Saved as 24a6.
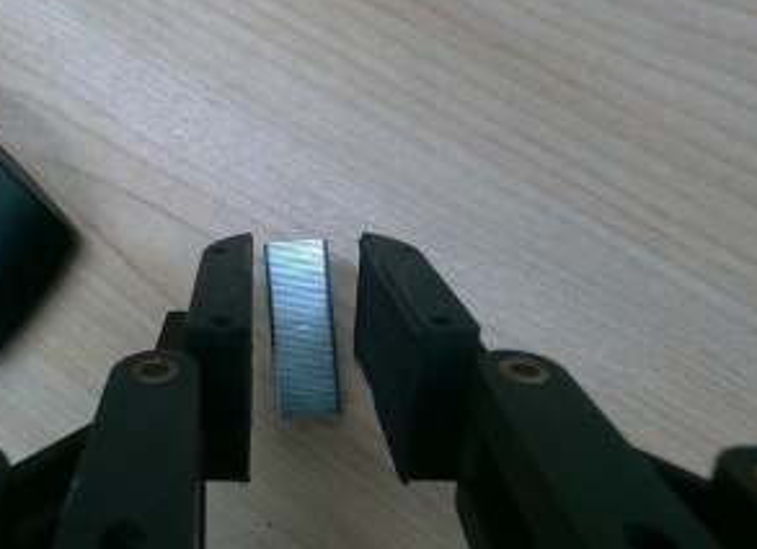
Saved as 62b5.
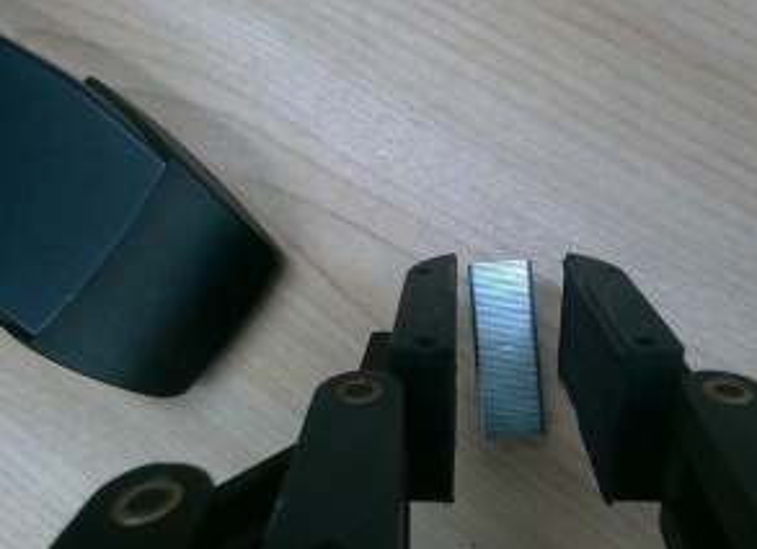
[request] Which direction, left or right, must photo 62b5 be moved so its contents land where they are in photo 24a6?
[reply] left
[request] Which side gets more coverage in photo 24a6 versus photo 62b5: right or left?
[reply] right
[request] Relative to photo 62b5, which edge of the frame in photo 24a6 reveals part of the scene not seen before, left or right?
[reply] right
